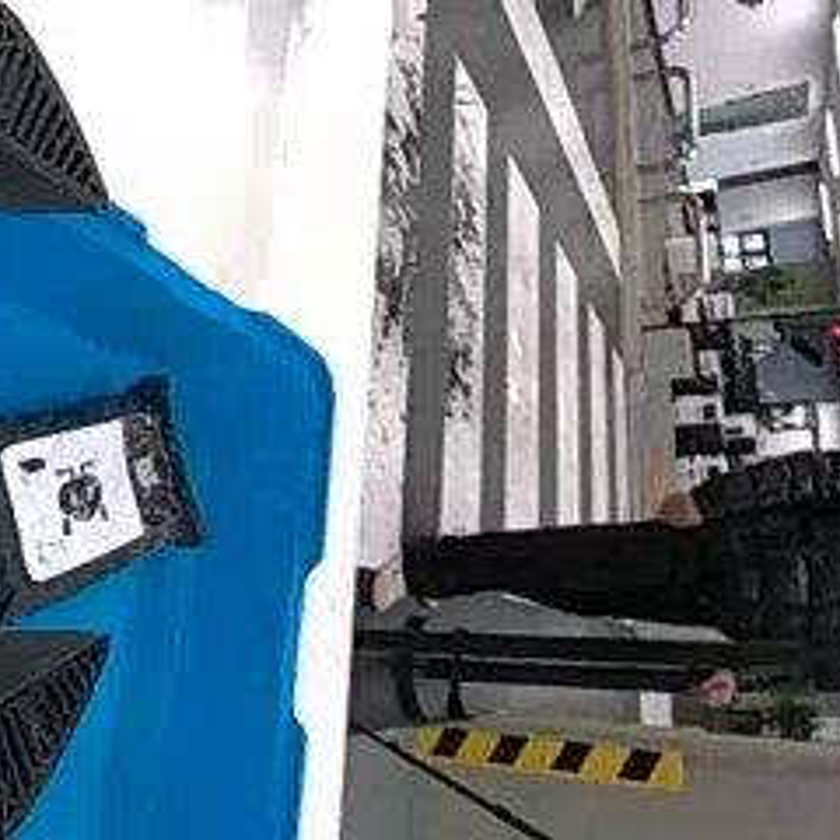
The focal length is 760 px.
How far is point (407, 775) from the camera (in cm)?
238.3
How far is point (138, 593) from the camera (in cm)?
40.1
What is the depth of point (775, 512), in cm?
202.7
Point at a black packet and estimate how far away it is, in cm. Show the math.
Position in the image: (54, 488)
Edges: (35, 415), (77, 588)
Apparent size = √((77 - 35)² + (588 - 415)²) = 178 px
Real size ≈ 7.5 cm
Distance = focal length · real size / apparent size = 760 · 7.5 / 178 = 32.0 cm
